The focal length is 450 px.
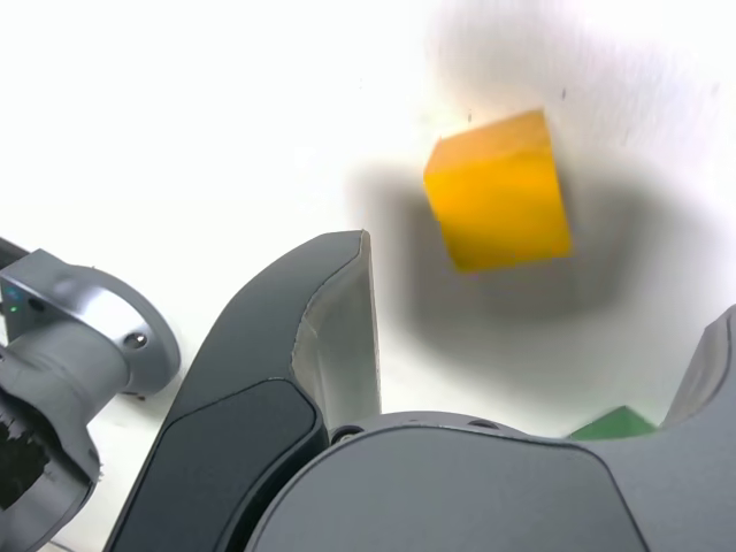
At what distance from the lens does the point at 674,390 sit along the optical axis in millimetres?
212

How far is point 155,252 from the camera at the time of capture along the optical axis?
257 millimetres

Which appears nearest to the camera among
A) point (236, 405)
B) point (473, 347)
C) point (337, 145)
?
point (236, 405)

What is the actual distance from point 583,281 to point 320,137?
13.0 centimetres

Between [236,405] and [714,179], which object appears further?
[714,179]

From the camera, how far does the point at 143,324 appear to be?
0.278 m

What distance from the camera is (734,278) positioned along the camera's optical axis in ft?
0.580

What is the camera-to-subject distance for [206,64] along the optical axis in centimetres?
18.9

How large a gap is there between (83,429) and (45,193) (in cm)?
13.7

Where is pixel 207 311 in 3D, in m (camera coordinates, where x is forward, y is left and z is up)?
(0.272, 0.095, -0.021)

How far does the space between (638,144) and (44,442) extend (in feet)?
1.004

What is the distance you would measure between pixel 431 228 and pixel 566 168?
5.9cm

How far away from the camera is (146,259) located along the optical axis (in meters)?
0.262

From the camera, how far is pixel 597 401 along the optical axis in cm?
22.8

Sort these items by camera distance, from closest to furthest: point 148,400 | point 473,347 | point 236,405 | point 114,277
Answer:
point 236,405 < point 473,347 < point 114,277 < point 148,400

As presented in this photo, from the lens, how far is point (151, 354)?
287 millimetres

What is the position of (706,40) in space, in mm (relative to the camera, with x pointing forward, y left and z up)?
(140, -108, 74)

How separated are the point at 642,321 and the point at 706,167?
7.0 cm

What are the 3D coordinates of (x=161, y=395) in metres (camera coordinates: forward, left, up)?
(0.337, 0.153, -0.089)

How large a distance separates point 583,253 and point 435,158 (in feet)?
0.263

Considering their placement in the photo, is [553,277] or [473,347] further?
[473,347]

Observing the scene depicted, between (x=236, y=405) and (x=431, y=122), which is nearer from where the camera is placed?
(x=236, y=405)

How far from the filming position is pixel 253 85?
0.618 feet
